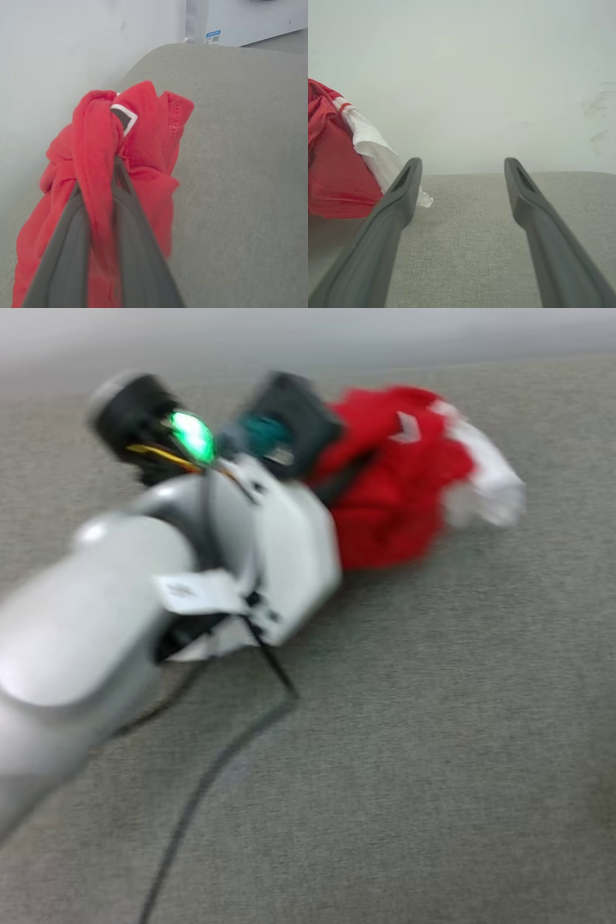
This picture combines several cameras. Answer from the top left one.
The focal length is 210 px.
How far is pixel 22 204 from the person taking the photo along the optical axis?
280 millimetres

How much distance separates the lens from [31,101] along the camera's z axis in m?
0.42

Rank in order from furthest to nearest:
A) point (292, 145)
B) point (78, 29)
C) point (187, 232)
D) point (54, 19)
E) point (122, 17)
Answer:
point (122, 17) → point (78, 29) → point (54, 19) → point (292, 145) → point (187, 232)

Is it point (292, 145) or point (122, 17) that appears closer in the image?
point (292, 145)

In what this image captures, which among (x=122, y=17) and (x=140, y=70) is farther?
(x=122, y=17)

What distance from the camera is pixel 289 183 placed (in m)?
0.30

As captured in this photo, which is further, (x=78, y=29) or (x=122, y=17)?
(x=122, y=17)

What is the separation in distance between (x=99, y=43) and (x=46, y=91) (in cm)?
20.6

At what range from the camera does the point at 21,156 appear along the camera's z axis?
1.457 ft

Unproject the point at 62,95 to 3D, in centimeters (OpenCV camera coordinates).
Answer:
(-22.9, -14.8, 48.7)

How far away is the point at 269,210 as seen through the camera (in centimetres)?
27.8

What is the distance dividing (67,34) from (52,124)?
0.22 m

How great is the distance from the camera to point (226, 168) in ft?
1.02

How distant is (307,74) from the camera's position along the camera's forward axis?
1.481ft

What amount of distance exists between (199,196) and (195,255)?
7.1 centimetres

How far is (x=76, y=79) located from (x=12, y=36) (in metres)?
0.19

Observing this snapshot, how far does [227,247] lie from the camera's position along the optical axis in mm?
248

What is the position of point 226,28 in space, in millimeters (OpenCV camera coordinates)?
(388, -686, 1194)

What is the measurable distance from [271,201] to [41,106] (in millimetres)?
465

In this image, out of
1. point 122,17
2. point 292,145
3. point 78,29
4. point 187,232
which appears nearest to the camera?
point 187,232

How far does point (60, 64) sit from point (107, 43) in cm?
17.4

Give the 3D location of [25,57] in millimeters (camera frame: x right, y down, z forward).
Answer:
(-255, -196, 370)

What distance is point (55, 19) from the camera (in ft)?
1.30
